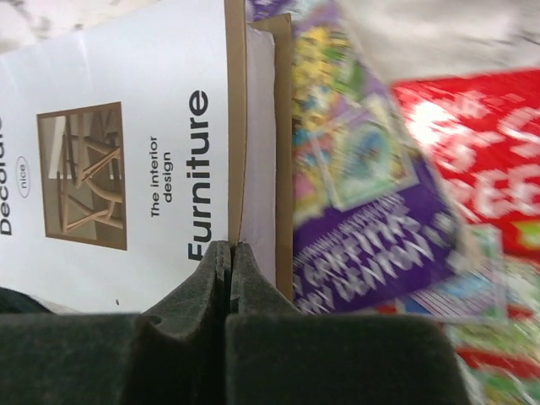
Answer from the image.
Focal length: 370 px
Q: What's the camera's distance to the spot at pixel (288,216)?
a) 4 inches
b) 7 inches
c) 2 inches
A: b) 7 inches
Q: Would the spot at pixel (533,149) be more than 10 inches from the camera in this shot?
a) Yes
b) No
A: b) No
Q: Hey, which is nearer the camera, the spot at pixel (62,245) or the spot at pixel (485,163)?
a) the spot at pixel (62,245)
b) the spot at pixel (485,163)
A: b) the spot at pixel (485,163)
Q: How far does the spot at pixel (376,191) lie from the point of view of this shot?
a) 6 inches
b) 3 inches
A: a) 6 inches
